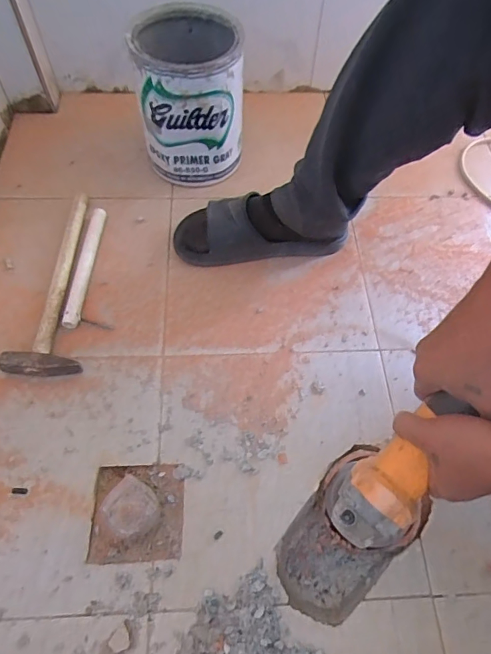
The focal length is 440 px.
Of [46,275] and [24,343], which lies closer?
[24,343]

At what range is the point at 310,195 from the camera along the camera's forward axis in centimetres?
57.1

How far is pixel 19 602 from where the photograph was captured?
0.460m

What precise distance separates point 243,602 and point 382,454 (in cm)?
21.5

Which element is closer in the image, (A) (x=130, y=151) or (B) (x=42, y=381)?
(B) (x=42, y=381)

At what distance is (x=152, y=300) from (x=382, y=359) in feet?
1.130

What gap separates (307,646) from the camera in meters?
0.440

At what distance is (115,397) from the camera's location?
1.910 feet

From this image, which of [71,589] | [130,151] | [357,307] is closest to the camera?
[71,589]

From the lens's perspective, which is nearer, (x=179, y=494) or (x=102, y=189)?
(x=179, y=494)

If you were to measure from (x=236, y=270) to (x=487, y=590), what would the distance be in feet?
1.698

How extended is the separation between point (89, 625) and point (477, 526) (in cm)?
44.1

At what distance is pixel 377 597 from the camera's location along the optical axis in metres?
0.468

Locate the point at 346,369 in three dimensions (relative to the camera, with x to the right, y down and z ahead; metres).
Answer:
(0.141, 0.059, 0.610)

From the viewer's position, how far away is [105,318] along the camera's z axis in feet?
2.116

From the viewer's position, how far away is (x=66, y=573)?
47.5 cm

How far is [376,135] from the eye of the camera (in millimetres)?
493

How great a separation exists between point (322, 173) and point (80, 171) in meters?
0.476

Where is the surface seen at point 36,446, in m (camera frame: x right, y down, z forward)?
(-0.257, 0.148, 0.546)

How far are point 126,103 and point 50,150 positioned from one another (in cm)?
21.2

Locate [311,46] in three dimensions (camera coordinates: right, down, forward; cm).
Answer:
(12.9, -54.7, 87.6)

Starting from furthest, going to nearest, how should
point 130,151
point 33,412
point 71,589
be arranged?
point 130,151, point 33,412, point 71,589

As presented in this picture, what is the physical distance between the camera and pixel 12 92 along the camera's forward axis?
91.1 centimetres
